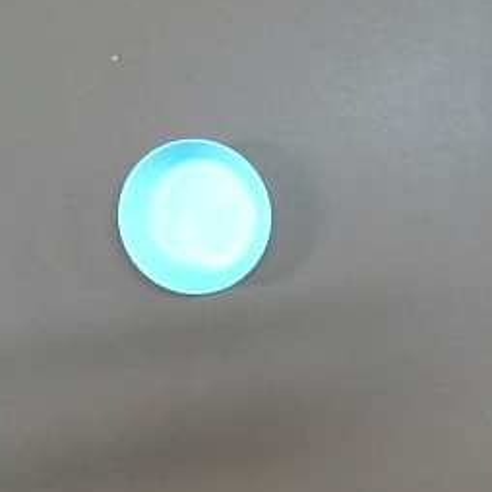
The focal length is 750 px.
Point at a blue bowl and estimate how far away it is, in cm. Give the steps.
Position in the image: (192, 215)
Endpoints: (117, 217), (272, 217)
Span in pixels = 272 − 117 = 155 px
Actual span ≈ 12.2 cm
Distance = focal length × actual span / span in pixels = 750 × 12.2 / 155 = 59.0 cm
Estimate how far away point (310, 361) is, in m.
0.630
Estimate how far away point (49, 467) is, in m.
0.656
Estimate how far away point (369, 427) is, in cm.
63.7
